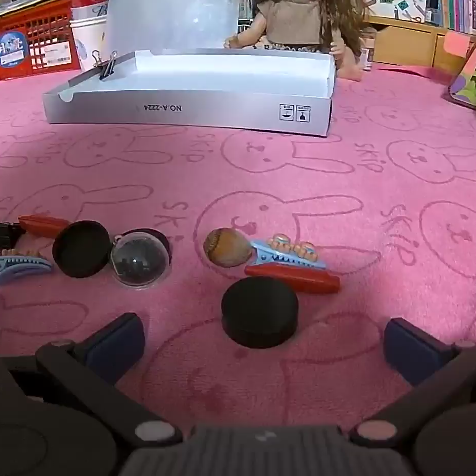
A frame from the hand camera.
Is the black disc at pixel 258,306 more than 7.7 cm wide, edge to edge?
no

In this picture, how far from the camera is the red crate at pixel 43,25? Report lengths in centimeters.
approx. 55.3 cm

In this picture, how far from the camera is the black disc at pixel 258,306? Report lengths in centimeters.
approx. 15.9 cm

